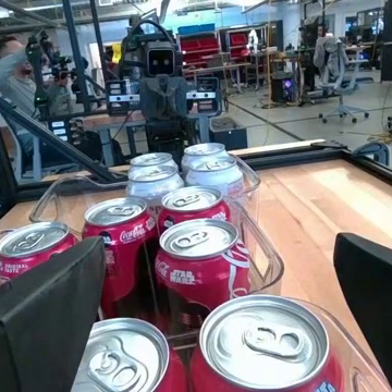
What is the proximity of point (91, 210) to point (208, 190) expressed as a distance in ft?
0.358

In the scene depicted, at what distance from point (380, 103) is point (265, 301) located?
5.041 m

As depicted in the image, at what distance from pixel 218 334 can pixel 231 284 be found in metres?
0.079

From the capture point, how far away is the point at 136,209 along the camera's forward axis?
31.4 cm

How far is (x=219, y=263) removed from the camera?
9.26 inches

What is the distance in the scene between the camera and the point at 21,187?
78.5 cm

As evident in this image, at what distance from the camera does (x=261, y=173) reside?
0.782m

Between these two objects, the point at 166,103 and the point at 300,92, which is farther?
the point at 300,92

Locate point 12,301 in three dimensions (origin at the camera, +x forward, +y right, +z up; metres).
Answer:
(0.066, -0.034, -0.020)

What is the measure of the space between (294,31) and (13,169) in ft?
14.962

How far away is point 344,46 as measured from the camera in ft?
14.342

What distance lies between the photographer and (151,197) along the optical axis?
13.93 inches

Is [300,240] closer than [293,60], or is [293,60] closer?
[300,240]

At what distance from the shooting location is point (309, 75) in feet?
15.474

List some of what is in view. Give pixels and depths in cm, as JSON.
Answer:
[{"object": "office chair", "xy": [343, 80], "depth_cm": 475.6}]

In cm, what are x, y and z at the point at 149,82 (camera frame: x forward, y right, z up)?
(54.3, -7.1, 17.3)

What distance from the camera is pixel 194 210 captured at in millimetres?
299

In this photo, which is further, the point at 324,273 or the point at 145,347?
the point at 324,273
